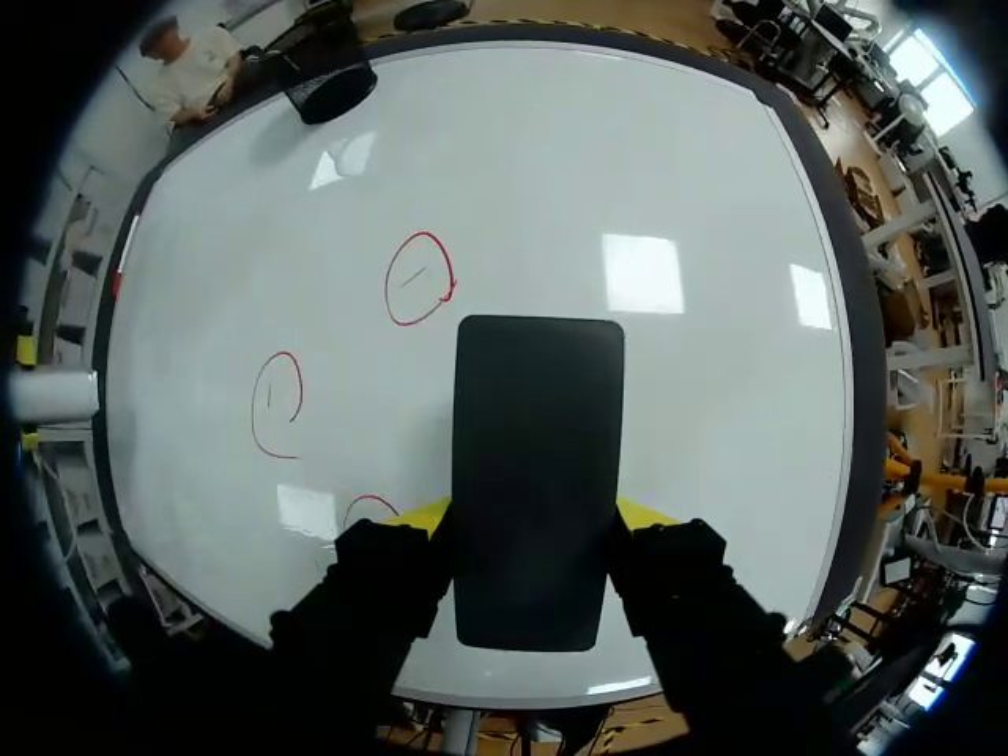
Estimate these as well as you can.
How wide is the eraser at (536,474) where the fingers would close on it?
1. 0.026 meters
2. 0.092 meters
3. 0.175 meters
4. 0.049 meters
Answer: 4
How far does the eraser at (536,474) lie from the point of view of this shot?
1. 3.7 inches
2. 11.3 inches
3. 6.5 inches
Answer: 1
